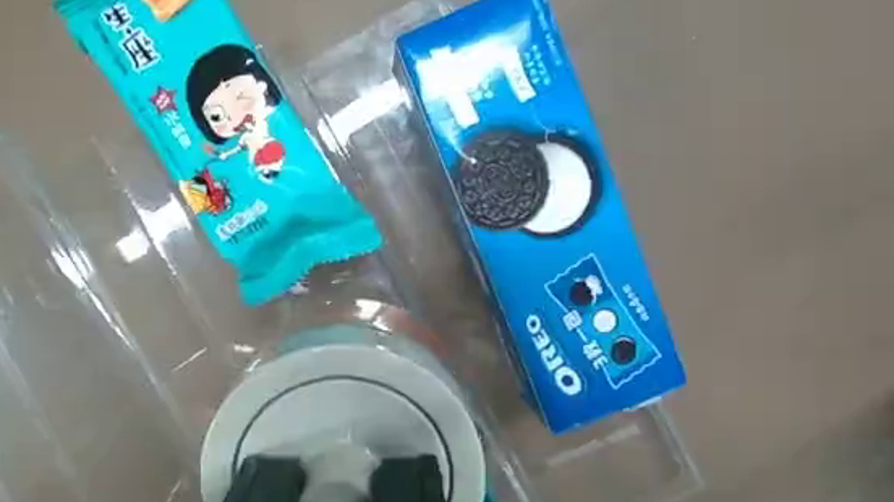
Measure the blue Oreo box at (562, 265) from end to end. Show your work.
Physical size ≈ 17.2 cm
Edge pixels: (463, 8), (618, 410)
Apparent size = √((618 - 463)² + (410 - 8)²) = 431 px
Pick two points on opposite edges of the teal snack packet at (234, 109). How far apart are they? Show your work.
Physical size ≈ 4.4 cm
Edge pixels: (159, 153), (277, 85)
Apparent size = √((277 - 159)² + (153 - 85)²) = 136 px
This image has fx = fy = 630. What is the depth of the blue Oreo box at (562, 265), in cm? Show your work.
Depth = focal length · physical size / apparent size = 630 · 17.2 / 431 = 25.1 cm
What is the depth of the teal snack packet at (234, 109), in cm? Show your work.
Depth = focal length · physical size / apparent size = 630 · 4.4 / 136 = 20.4 cm
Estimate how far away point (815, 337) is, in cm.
34.3
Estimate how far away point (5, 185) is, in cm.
32.4
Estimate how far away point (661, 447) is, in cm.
35.0
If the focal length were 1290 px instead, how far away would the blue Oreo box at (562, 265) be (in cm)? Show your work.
Depth = focal length · physical size / apparent size = 1290 · 17.2 / 431 = 51.5 cm
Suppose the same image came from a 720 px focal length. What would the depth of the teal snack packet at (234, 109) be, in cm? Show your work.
Depth = focal length · physical size / apparent size = 720 · 4.4 / 136 = 23.3 cm
